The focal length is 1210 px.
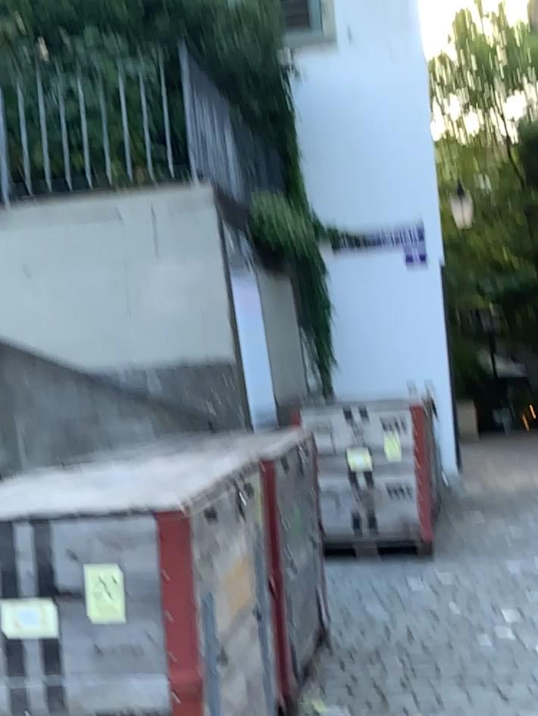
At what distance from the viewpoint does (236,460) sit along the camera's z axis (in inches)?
147

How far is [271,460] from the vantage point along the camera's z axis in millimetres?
4108

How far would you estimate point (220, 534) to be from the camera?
11.4ft

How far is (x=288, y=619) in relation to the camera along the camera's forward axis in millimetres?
4261

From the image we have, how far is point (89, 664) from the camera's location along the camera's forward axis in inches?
113

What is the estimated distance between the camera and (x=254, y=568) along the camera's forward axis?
3805 mm
